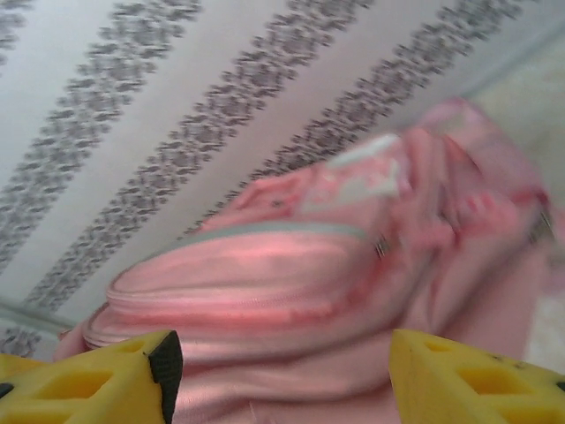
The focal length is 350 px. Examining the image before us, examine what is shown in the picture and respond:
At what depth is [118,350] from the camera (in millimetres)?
78

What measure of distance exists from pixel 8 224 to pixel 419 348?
74.2 centimetres

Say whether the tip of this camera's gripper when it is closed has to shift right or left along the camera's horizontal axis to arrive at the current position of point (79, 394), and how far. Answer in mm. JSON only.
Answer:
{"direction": "left", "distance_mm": 44}

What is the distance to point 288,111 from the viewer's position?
503 millimetres

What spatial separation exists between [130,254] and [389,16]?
607mm

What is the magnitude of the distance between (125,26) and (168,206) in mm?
293

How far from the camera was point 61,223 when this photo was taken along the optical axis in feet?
2.02

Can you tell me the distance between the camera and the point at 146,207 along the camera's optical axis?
0.61 m

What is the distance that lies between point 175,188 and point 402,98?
0.39 m

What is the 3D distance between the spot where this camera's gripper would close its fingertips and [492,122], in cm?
41.0

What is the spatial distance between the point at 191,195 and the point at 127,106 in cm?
17.8

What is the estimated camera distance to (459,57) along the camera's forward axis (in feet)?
1.51

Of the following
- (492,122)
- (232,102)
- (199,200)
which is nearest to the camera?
(492,122)

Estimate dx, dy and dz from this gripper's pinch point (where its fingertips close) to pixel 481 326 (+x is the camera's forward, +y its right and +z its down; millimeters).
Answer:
(175, 154, 54)

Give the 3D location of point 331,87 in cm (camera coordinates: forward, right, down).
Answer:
(48.0, 6.6, -17.4)

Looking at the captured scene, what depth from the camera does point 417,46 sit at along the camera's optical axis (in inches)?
17.66

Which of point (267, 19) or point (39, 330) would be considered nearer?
point (267, 19)

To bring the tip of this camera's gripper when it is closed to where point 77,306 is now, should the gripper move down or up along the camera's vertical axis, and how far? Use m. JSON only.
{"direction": "down", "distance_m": 0.184}

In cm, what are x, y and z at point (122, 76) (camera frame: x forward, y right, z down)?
(45.0, -21.3, -17.8)

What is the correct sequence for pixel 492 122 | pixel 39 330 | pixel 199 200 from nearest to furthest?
pixel 492 122 → pixel 199 200 → pixel 39 330

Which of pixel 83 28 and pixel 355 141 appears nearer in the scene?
pixel 83 28

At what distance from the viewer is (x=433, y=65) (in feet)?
1.53

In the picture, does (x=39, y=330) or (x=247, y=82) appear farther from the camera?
(x=39, y=330)

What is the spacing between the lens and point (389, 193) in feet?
1.15

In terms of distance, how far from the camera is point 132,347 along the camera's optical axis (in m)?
0.08

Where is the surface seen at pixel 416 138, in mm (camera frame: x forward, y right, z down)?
(388, 149, -83)
